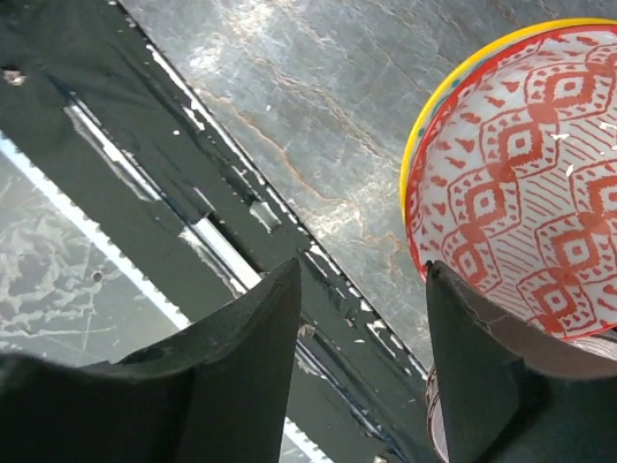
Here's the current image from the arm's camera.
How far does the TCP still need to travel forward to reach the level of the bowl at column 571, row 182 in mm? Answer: Approx. 61 millimetres.
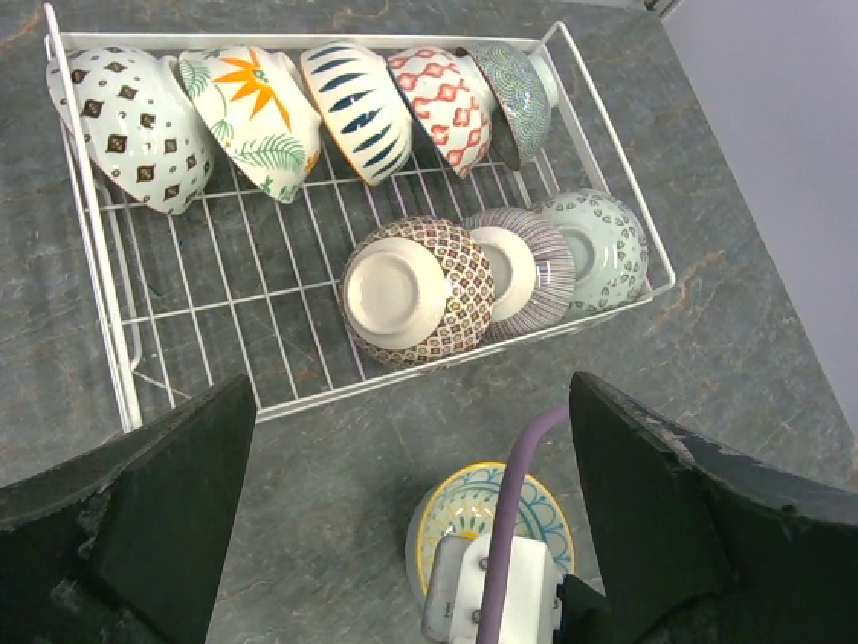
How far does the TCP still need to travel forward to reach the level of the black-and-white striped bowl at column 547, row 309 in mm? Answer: Approx. 197 millimetres.
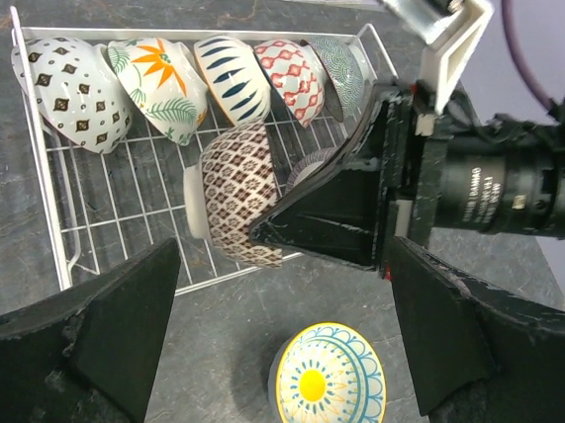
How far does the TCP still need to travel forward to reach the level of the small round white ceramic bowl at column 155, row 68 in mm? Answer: Approx. 231 millimetres.
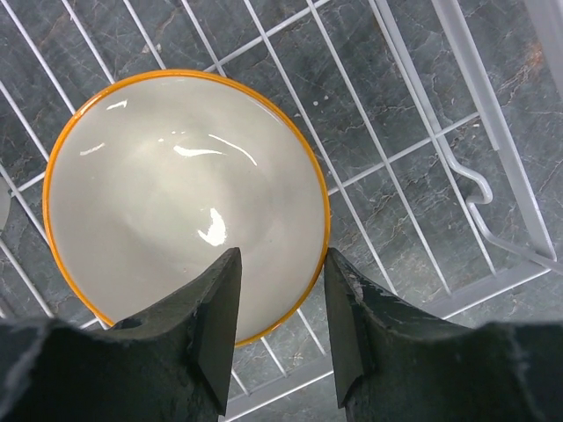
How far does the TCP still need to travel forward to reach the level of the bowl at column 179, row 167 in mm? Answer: Approx. 44 millimetres.
